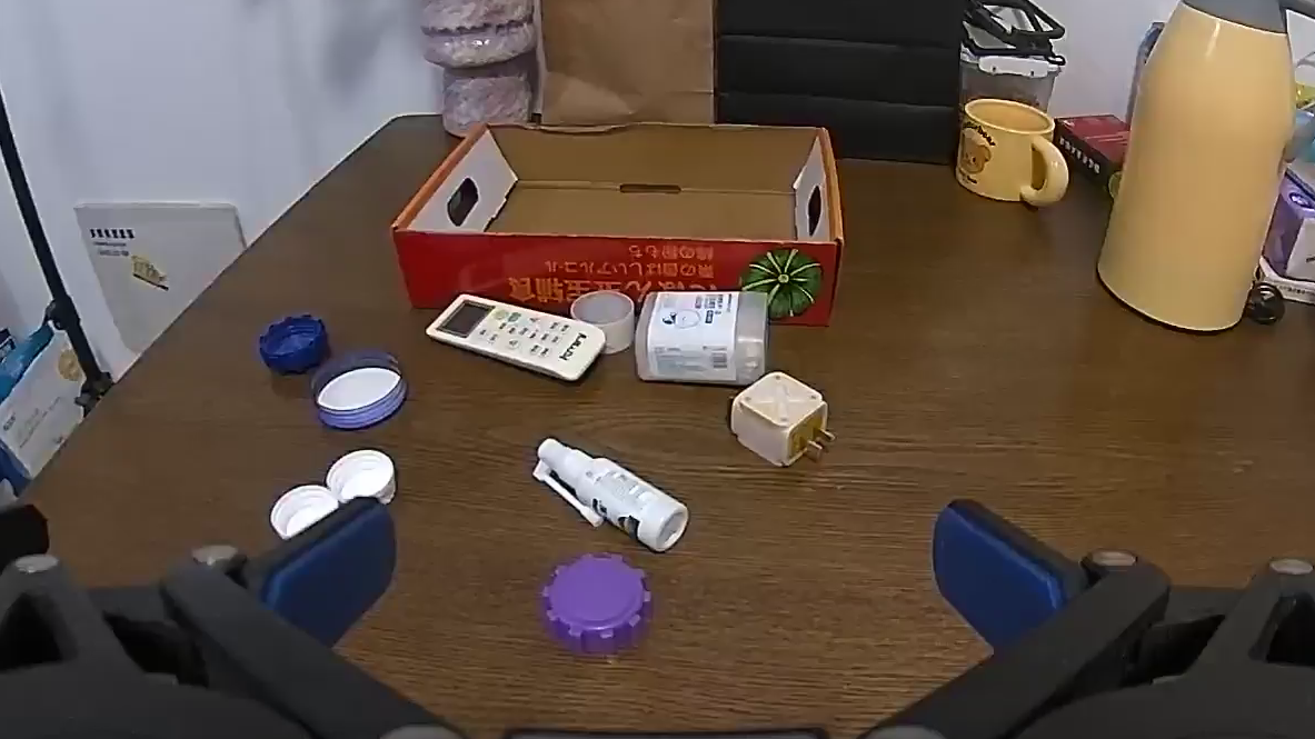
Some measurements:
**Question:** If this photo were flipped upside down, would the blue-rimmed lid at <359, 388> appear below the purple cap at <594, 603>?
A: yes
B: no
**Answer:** A: yes

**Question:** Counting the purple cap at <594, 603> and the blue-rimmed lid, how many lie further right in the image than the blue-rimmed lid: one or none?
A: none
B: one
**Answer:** B: one

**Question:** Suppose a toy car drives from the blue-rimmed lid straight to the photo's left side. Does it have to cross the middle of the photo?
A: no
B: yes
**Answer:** A: no

